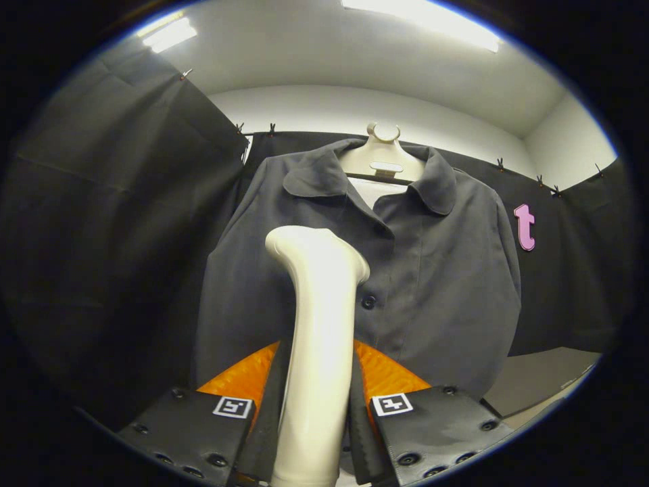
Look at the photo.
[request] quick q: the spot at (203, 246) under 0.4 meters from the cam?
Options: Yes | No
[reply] No
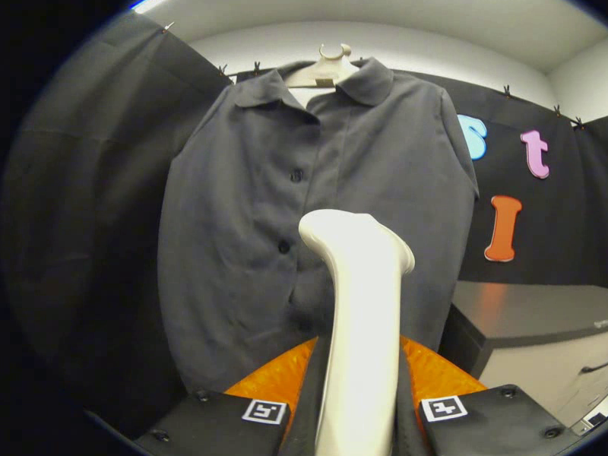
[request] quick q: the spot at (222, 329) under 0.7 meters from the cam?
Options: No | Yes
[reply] Yes
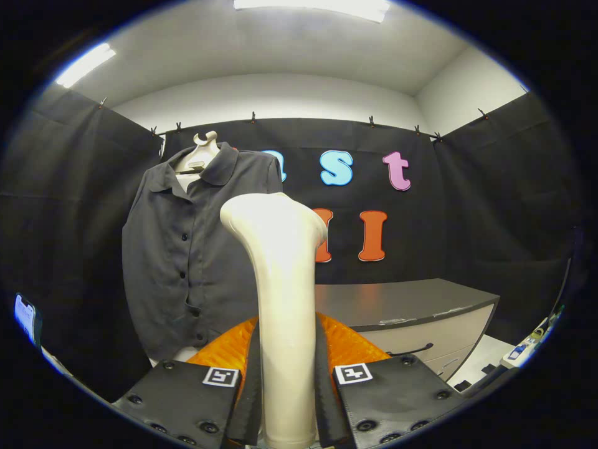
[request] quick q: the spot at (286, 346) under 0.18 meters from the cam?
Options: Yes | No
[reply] Yes
